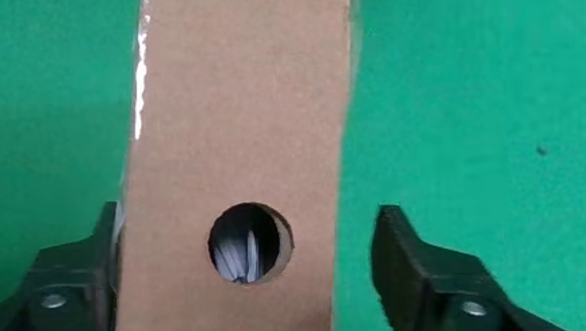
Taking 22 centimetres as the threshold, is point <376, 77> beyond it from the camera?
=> Yep.
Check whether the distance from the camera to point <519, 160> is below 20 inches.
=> Yep.
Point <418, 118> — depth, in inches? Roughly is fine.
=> Roughly 16 inches.
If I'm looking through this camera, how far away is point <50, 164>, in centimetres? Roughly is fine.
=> Roughly 36 centimetres.
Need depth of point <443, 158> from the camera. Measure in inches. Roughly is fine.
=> Roughly 16 inches.
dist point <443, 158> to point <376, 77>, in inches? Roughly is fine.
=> Roughly 3 inches.
